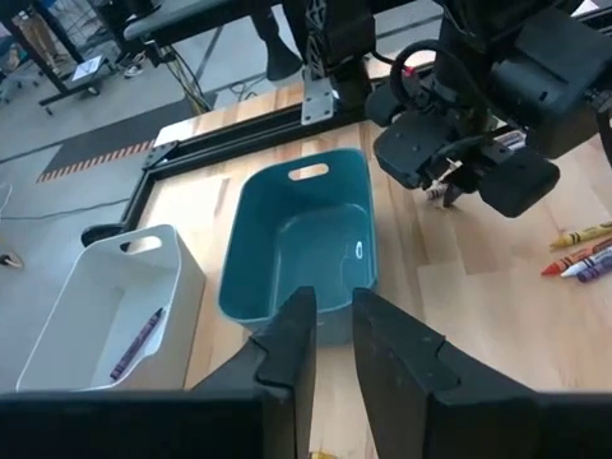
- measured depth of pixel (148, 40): 909 millimetres
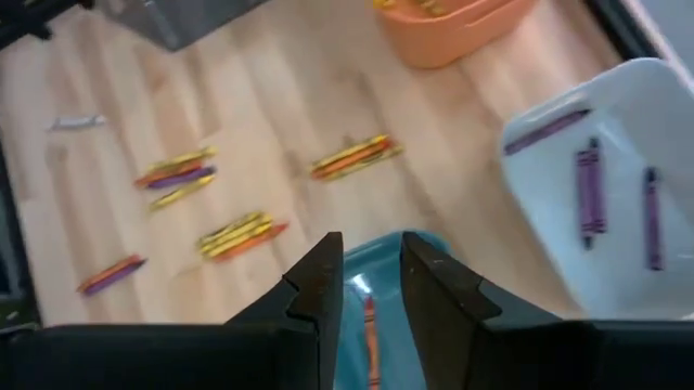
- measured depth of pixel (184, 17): 440 millimetres
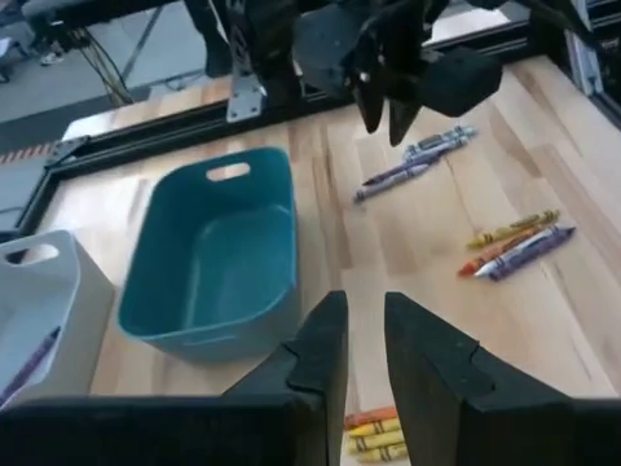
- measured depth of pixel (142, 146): 629 millimetres
